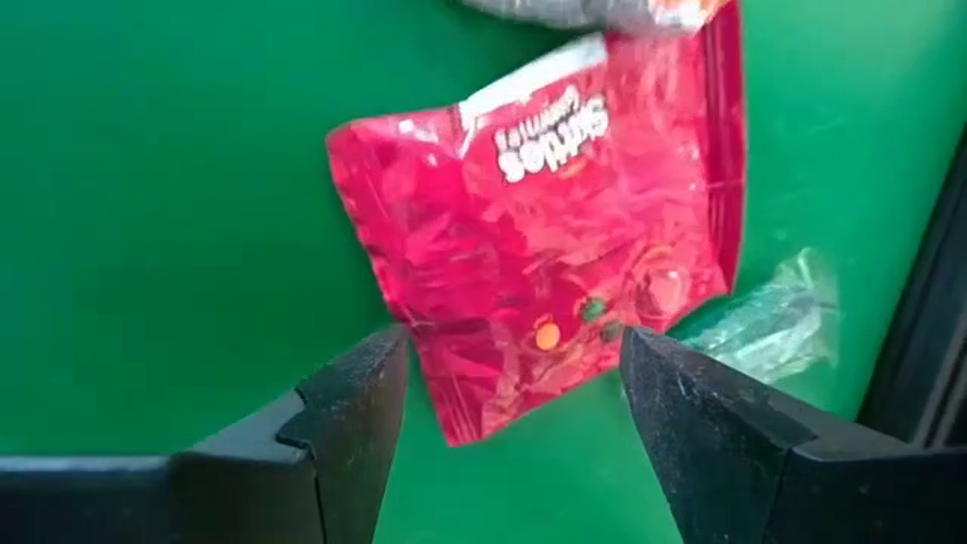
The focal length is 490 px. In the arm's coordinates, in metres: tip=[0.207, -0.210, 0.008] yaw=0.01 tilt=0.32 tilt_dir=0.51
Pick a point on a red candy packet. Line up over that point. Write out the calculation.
Red candy packet: at (559, 227)
Spot straight below the gripper: (519, 344)
Gap right in the picture ≈ 0.008 m
Gap up in the picture ≈ 0.027 m
Picture right, in the arm's axes = (cos(yaw), sin(yaw)) = (cos(0.01), sin(0.01)) = (1.000, 0.010)
Picture up, in the arm's axes = (-sin(yaw), cos(yaw)) = (-0.010, 1.000)
Move = gap right × picture right + gap up × picture up = 0.008 × (1.000, 0.010) + 0.027 × (-0.010, 1.000) = (0.008, 0.027) m
Target = tip + move = (0.207, -0.210) + (0.008, 0.027) = (0.215, -0.183) m
Length of the move = √(0.008² + 0.027²) = 0.028 m
Lined up to begin with (within 0.02 m)? 0.028 ≥ 0.02, so no
